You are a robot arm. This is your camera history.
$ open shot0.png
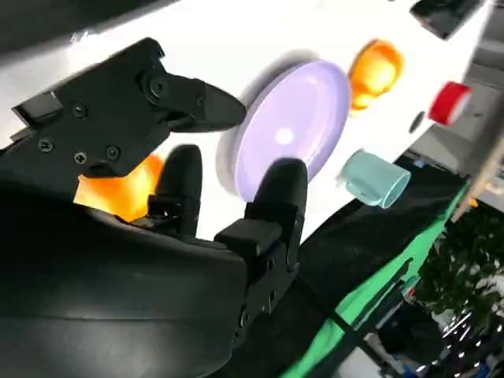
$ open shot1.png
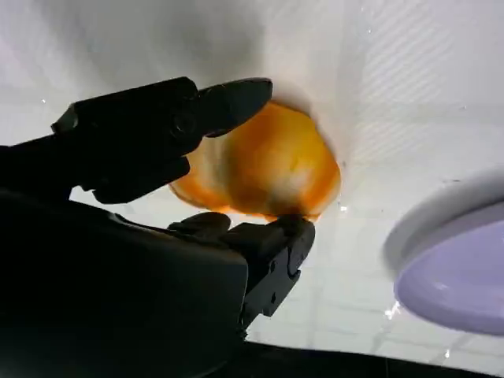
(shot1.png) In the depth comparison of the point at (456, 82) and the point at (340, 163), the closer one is the point at (456, 82).
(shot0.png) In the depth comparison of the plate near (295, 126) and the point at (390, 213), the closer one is the plate near (295, 126).
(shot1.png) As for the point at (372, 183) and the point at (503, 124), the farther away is the point at (372, 183).
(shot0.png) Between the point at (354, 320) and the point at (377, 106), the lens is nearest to the point at (377, 106).
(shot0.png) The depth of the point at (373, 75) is forty centimetres.
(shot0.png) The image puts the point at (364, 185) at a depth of fifty-four centimetres.
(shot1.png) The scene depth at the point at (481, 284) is twenty-five centimetres.
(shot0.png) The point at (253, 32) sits twenty-seven centimetres from the camera.
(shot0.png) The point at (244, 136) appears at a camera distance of thirty centimetres.
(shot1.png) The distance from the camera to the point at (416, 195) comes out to nineteen centimetres.
